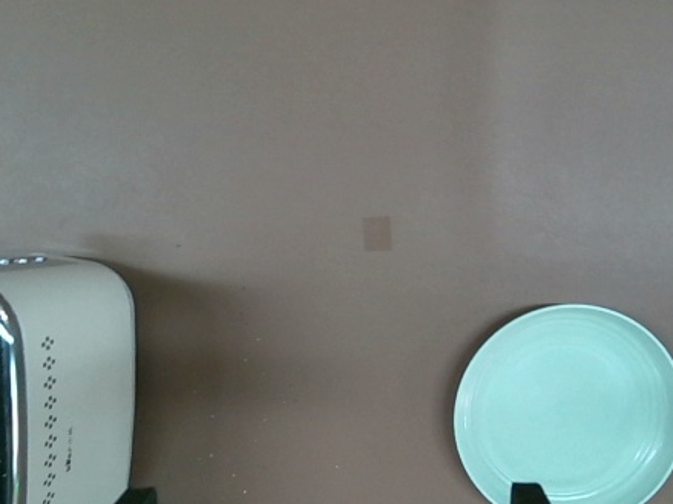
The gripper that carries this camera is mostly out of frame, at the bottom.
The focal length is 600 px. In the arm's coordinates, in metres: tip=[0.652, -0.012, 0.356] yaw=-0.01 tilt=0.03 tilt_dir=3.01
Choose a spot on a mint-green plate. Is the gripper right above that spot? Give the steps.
Mint-green plate: at (571, 399)
Where the gripper would land: (378, 310)
Error right in the picture ≈ 0.168 m
Error up in the picture ≈ -0.079 m
Picture right, in the arm's axes = (cos(yaw), sin(yaw)) = (cos(-0.01), sin(-0.01)) = (1.000, -0.010)
Picture up, in the arm's axes = (-sin(yaw), cos(yaw)) = (0.010, 1.000)
Move = error right * picture right + error up * picture up = 0.168 * (1.000, -0.010) + (-0.079) * (0.010, 1.000) = (0.167, -0.081) m
Target = tip + move = (0.652, -0.012) + (0.167, -0.081) = (0.819, -0.093) m
Distance to move = sqrt(0.167^2 + (-0.081)^2) = 0.186 m
Lined up (within 0.02 m)? 0.186 >= 0.02, so no
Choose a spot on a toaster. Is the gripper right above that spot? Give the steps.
Toaster: at (8, 351)
Where the gripper would land: (378, 310)
Error right in the picture ≈ -0.215 m
Error up in the picture ≈ 0.005 m, after correcting for the viewing angle (in raw pixels, the point is below the landing spot)
Picture right, in the arm's axes = (cos(yaw), sin(yaw)) = (cos(-0.01), sin(-0.01)) = (1.000, -0.010)
Picture up, in the arm's axes = (-sin(yaw), cos(yaw)) = (0.010, 1.000)
Move = error right * picture right + error up * picture up = -0.215 * (1.000, -0.010) + 0.005 * (0.010, 1.000) = (-0.215, 0.007) m
Target = tip + move = (0.652, -0.012) + (-0.215, 0.007) = (0.437, -0.005) m
Distance to move = sqrt((-0.215)^2 + 0.007^2) = 0.215 m
Lined up (within 0.02 m)? 0.215 >= 0.02, so no
